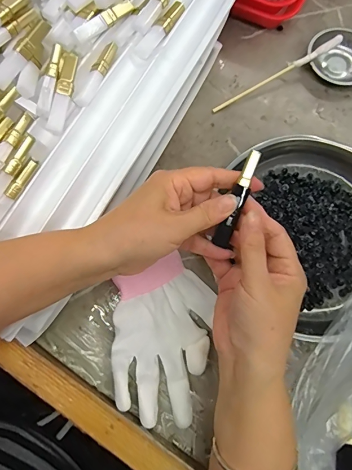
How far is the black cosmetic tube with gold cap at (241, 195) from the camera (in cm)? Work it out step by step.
Edges: (253, 150), (219, 247)
True size ≈ 8.4 cm
Size in pixels = √((253 − 219)² + (247 − 150)²) = 103 px
Focal length ≈ 360 px
Depth = focal length × true size / size in pixels = 360 × 8.4 / 103 = 29.4 cm
